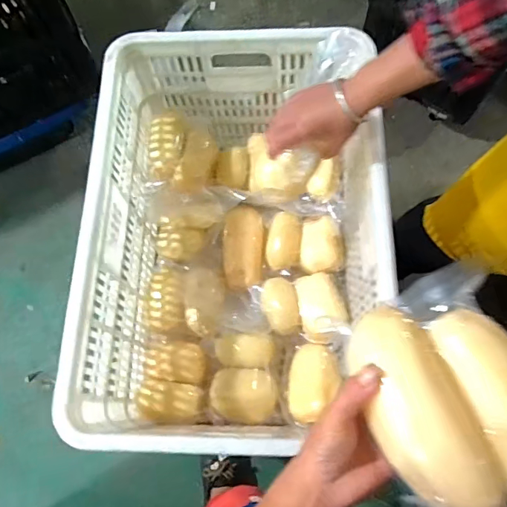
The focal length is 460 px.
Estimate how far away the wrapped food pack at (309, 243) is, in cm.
84.9
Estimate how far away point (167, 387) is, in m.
0.76
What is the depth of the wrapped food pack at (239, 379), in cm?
78.0
